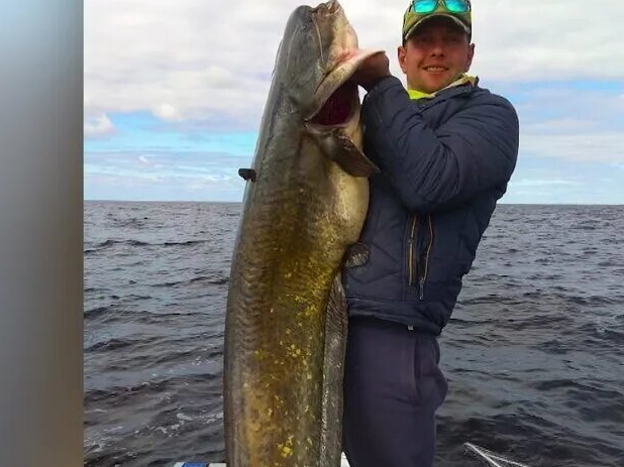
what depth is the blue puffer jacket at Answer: 5.6 feet
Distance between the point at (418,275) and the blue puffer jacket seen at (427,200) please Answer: 0.6 feet
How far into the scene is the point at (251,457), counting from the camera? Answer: 5.7 feet
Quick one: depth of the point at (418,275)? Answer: 5.9 feet
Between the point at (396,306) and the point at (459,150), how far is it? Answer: 1.2 feet
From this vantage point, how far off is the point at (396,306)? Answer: 5.9 feet
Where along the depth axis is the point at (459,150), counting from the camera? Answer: 5.6 feet
